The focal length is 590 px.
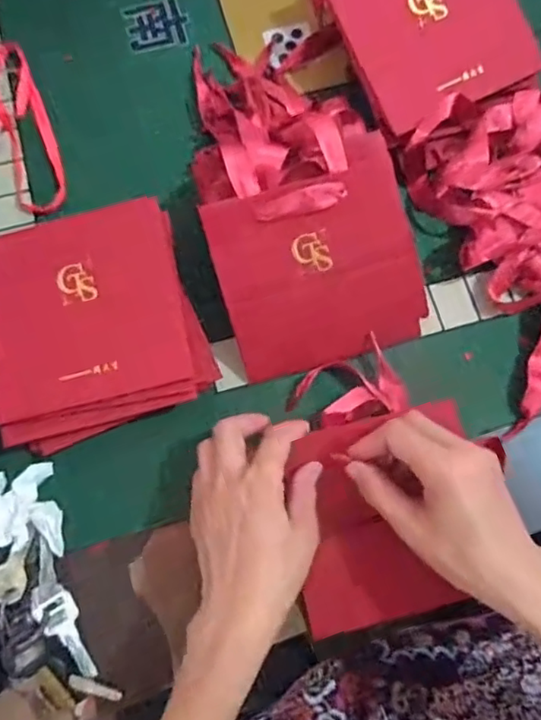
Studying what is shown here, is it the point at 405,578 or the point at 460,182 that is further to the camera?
the point at 460,182

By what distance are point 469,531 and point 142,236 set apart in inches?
11.73

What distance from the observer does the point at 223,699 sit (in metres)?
0.336

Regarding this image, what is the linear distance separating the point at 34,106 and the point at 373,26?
297mm

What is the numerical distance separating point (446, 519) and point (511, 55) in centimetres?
37.3

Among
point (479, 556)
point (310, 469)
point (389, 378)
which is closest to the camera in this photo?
point (479, 556)

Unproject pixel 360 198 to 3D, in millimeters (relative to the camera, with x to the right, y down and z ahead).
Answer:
(67, -119, 431)

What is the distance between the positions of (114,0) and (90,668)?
0.559 meters

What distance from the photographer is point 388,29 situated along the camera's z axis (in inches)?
18.40

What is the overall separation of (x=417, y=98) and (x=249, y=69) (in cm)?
14.6

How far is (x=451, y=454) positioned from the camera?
35.7cm

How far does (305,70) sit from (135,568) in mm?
442

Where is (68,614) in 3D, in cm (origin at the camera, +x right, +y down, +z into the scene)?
(-13.9, 17.6, 42.0)

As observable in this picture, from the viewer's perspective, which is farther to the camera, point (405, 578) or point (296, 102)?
point (296, 102)

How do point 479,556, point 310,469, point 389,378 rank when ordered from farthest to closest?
point 389,378
point 310,469
point 479,556

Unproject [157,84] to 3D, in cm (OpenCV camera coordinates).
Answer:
(-11.1, -27.2, 57.9)

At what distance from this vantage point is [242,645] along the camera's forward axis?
344mm

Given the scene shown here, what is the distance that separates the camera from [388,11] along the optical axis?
0.467 meters

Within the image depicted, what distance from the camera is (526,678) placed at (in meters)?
0.471

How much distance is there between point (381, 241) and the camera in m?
0.439

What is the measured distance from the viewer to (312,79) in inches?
20.83

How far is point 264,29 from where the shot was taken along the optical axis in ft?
1.782

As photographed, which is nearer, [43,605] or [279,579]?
[279,579]
